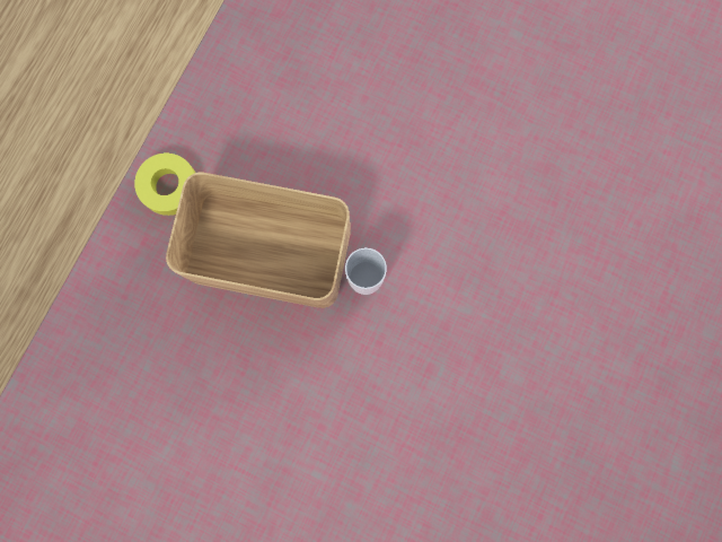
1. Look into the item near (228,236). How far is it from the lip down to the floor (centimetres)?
About 7.6cm
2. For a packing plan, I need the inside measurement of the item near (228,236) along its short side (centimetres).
About 10.5cm
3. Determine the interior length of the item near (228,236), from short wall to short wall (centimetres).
About 17.2cm
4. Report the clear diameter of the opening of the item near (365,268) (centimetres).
About 4.0cm
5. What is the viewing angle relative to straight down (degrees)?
About 9 degrees
